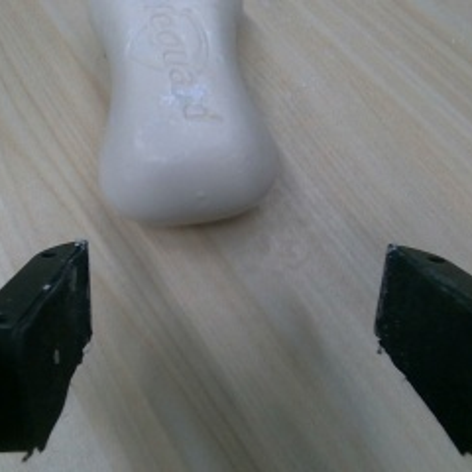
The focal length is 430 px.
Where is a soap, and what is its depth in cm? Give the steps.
Location: (187, 152)
Edge pixels: (108, 114), (252, 106)
Apparent size = sqrt((252 - 108)**2 + (114 - 106)**2) = 144 px
Real size ~ 4.0 cm
Depth = focal length * real size / apparent size = 430 * 4.0 / 144 = 11.9 cm
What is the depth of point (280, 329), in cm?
12.7
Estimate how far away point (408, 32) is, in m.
0.160
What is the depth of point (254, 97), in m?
0.151
